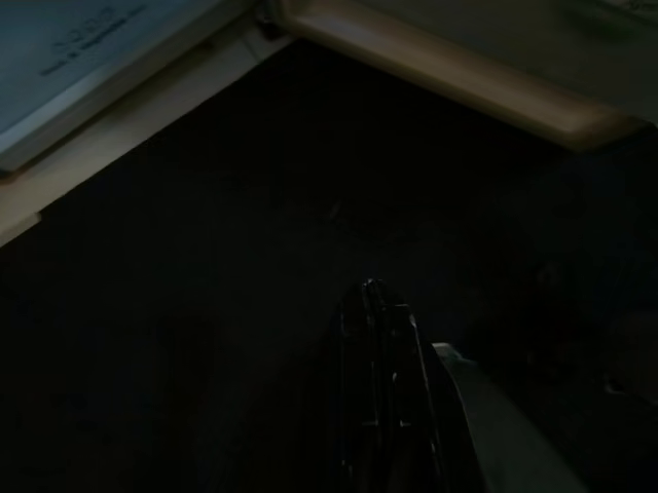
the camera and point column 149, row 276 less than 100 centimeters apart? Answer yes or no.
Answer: yes
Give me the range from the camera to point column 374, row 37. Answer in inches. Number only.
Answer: 22.6
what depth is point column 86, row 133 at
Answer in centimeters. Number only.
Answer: 63.5
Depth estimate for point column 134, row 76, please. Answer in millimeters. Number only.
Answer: 602
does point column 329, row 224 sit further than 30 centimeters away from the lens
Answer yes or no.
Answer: yes
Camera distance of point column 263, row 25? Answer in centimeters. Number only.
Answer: 63.2
